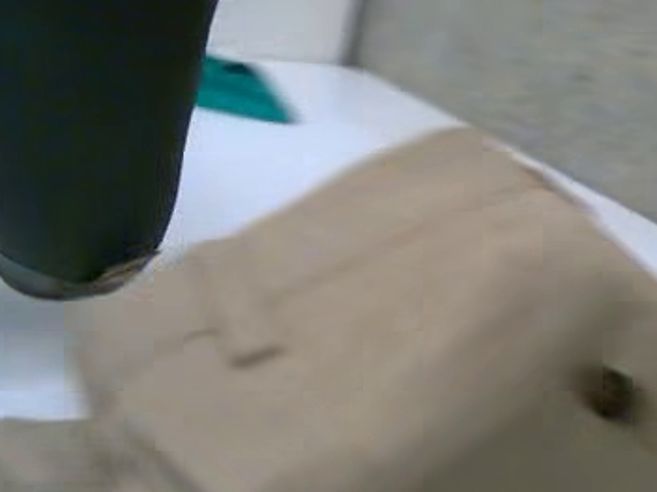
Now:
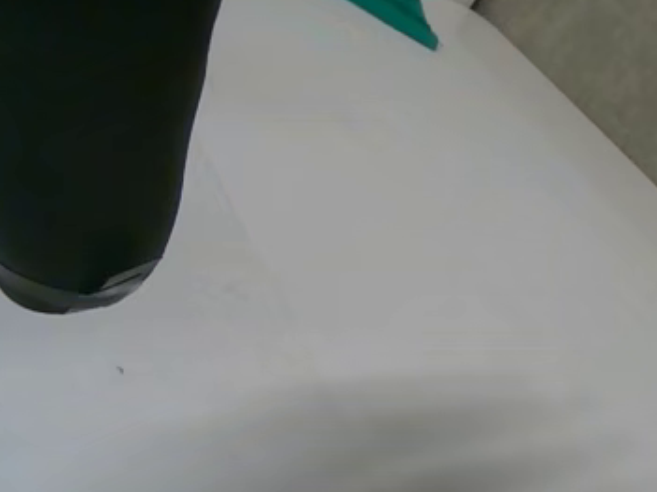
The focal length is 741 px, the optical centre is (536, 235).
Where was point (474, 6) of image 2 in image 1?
[345, 61]
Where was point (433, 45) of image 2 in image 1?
[285, 119]
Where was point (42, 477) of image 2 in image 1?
out of view
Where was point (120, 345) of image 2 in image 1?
out of view
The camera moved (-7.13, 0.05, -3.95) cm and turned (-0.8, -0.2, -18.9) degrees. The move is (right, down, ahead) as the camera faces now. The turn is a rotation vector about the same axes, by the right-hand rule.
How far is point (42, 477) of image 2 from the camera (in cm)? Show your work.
Match in image 1: out of view, so can't triangulate
Depth ≈ 18.3 cm
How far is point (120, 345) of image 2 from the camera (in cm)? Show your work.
Match in image 1: out of view, so can't triangulate
Depth ≈ 22.8 cm
